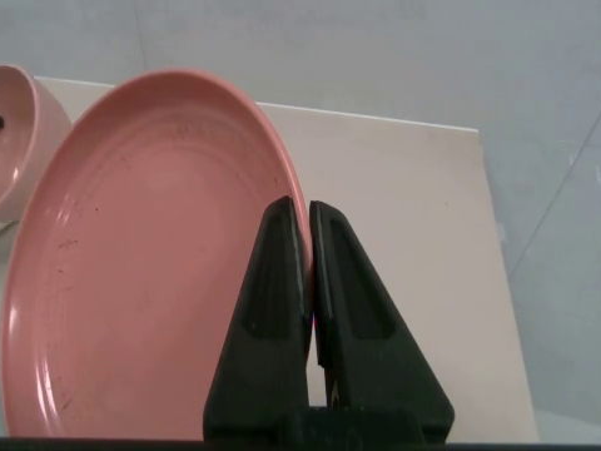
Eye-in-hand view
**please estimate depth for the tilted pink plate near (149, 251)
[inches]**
6.7 in.

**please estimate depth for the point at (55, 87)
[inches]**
31.9 in.

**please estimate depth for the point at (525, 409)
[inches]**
14.5 in.

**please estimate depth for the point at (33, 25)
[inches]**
29.9 in.

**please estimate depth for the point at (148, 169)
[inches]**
6.9 in.

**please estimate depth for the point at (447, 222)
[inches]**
21.9 in.

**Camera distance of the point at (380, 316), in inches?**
3.5 in.

